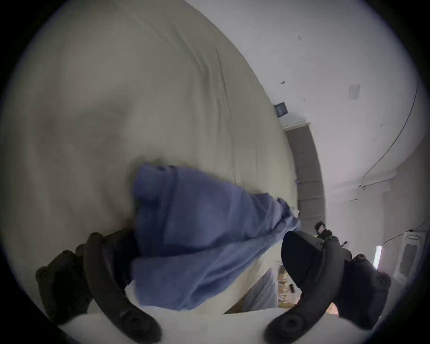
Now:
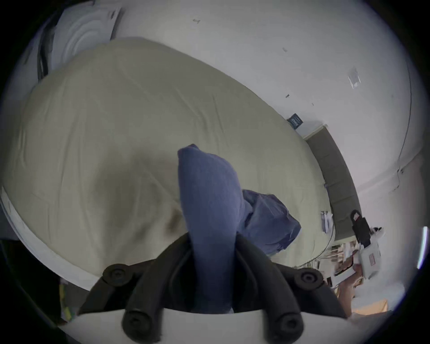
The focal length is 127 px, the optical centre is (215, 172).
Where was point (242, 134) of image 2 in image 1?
[238, 103]
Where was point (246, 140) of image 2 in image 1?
[242, 112]
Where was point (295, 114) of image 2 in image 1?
[283, 103]
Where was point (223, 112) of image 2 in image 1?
[220, 69]
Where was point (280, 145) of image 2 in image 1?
[269, 129]
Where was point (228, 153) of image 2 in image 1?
[220, 123]
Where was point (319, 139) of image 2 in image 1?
[298, 134]
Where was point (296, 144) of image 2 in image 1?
[279, 133]
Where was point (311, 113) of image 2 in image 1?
[299, 108]
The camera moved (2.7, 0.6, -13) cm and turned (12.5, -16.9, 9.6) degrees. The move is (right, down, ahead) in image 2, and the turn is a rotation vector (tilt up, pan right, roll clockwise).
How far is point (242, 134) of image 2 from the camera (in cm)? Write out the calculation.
Same point in image 1: (238, 103)
Lens distortion: too large to triangulate
Estimated depth ≈ 43.8 cm
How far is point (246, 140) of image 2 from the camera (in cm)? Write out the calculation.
Same point in image 1: (242, 112)
Lens distortion: too large to triangulate
Estimated depth ≈ 43.4 cm
